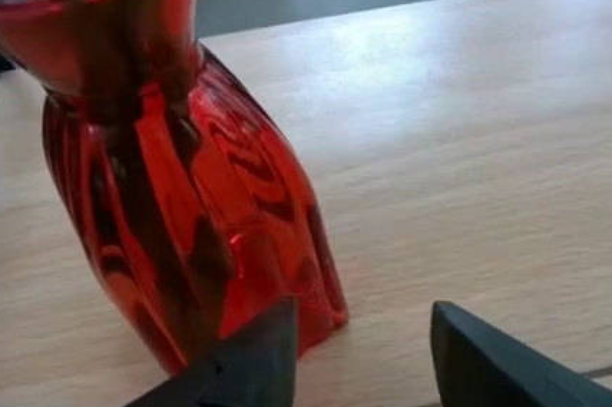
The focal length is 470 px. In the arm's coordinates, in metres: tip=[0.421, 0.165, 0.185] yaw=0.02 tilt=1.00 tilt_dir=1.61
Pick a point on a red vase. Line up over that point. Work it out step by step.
Red vase: pixel (184, 182)
Spot straight below the gripper: (367, 371)
Offset right in the image ≈ -0.040 m
Offset up in the image ≈ 0.018 m
Image right, in the arm's axes = (cos(yaw), sin(yaw)) = (cos(0.02), sin(0.02)) = (1.000, 0.020)
Image up, in the arm's axes = (-sin(yaw), cos(yaw)) = (-0.020, 1.000)
Move = offset right × image right + offset up × image up = -0.040 × (1.000, 0.020) + 0.018 × (-0.020, 1.000) = (-0.040, 0.017) m
Target = tip + move = (0.421, 0.165) + (-0.040, 0.017) = (0.381, 0.182) m
Length of the move = √((-0.040)² + 0.017²) = 0.043 m
Lined up before the move (within 0.02 m)? 0.043 ≥ 0.02, so no
